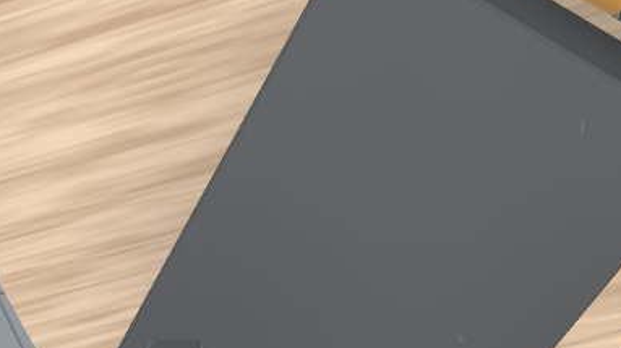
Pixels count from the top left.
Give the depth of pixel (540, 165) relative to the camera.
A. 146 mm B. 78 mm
A. 146 mm

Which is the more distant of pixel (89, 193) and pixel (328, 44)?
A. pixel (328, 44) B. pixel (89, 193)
B. pixel (89, 193)

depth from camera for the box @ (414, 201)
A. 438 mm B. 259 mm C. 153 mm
C. 153 mm

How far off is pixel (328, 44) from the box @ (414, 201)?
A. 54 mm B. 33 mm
B. 33 mm

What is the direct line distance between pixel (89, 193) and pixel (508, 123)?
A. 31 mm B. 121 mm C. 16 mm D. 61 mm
B. 121 mm

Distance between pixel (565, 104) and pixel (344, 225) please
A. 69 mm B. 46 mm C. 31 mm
B. 46 mm

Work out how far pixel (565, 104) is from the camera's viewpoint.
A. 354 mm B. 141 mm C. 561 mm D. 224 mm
B. 141 mm

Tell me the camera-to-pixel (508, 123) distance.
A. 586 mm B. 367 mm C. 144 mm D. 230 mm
C. 144 mm

